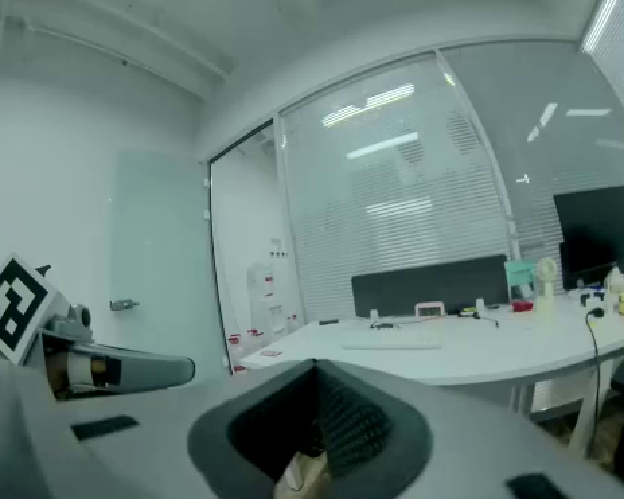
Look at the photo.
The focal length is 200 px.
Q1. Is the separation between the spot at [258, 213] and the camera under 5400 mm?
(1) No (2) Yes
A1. 2

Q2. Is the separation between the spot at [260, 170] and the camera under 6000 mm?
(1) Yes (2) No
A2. 1

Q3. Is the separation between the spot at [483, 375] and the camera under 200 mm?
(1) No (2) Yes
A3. 1

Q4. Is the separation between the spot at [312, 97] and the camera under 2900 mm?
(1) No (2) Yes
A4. 2

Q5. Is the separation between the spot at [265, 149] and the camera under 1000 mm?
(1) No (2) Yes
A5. 1

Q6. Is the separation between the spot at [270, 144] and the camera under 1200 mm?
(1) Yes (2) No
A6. 2

